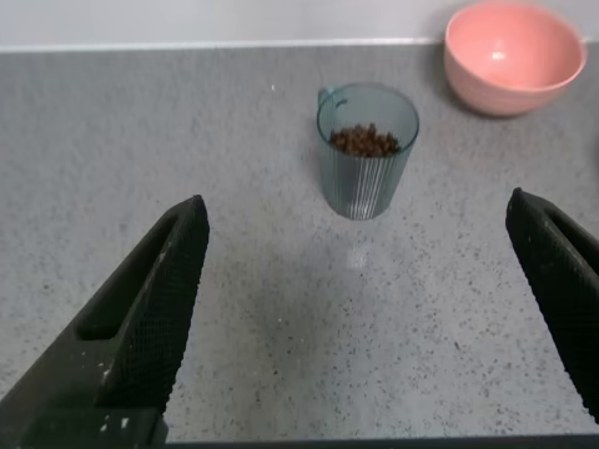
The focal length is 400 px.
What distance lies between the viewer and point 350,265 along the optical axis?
381mm

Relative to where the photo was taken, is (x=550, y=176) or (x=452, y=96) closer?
(x=550, y=176)

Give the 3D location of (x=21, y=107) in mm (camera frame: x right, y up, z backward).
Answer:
(-338, 142, -510)

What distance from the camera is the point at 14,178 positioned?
455 mm

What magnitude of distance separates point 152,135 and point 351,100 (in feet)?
0.807

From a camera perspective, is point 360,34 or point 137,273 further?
point 360,34

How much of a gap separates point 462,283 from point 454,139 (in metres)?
0.176

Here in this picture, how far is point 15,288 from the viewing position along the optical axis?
1.278ft

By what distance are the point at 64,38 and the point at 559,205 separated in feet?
2.101

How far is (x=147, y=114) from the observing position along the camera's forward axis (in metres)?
0.494

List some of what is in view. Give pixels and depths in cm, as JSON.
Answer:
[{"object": "pellets", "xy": [363, 141], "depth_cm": 38.0}]

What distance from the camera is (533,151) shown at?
433 millimetres

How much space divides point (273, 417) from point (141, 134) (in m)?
0.344

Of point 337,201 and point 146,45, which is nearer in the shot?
point 337,201

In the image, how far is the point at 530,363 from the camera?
0.327 metres

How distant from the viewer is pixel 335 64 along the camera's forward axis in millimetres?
521

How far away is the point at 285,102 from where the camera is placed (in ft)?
1.615

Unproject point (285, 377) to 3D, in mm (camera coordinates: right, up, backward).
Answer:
(-11, -127, -335)
